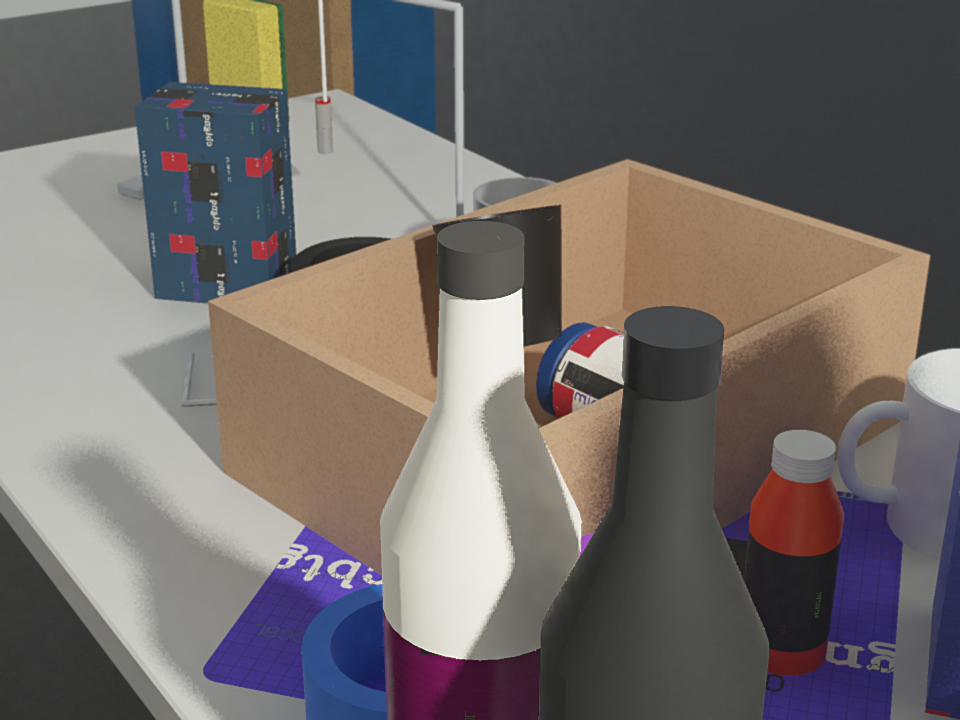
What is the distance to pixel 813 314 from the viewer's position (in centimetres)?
89.4

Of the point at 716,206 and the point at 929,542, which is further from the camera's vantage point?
the point at 716,206

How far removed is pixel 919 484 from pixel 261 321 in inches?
15.45

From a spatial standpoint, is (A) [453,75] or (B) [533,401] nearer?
(B) [533,401]

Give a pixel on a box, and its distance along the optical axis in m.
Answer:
(216, 188), 1.147 m

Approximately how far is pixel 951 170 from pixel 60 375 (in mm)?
3004

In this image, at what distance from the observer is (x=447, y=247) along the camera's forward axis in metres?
0.508

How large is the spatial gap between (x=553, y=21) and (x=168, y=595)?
14.299 ft

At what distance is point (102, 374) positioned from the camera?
1.084m

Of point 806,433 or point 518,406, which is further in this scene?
point 806,433

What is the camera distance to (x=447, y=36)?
481.9 cm

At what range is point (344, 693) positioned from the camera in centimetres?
69.0

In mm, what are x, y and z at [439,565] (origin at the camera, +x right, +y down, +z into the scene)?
(-14, 73, 536)

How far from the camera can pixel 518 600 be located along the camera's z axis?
0.541 metres

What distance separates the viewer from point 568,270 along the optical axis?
1115mm

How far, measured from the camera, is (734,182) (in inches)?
141.45

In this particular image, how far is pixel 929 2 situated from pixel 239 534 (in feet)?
15.921

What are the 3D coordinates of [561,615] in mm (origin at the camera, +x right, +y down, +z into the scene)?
(27, 84, 492)
